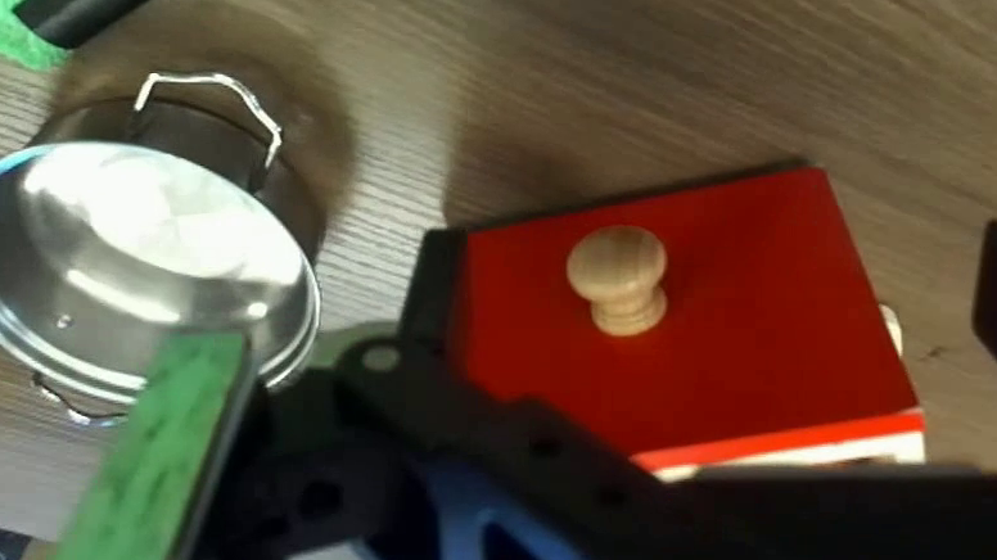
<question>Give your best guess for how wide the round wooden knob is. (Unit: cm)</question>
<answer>2.1</answer>
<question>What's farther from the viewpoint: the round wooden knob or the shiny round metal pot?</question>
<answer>shiny round metal pot</answer>
